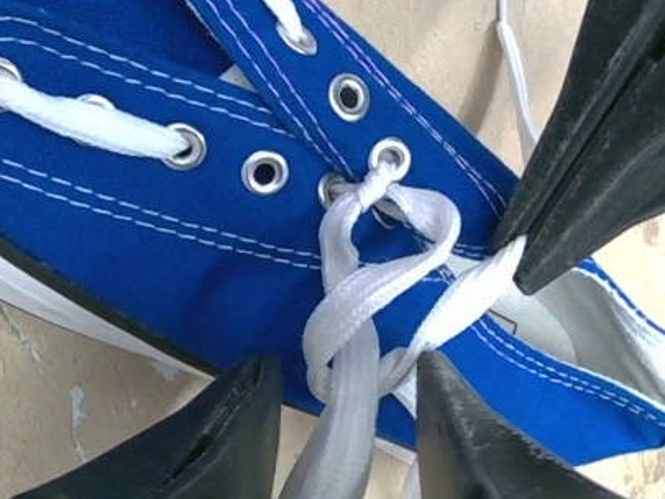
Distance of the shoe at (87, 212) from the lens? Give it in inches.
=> Close to 5.3 in.
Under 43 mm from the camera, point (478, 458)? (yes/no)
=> no
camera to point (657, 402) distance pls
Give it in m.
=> About 0.179 m.
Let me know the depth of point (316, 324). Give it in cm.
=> Maybe 13.3 cm.
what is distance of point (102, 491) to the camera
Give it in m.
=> 0.077 m, roughly.
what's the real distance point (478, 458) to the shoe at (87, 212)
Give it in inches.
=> It comes to 3.4 in.
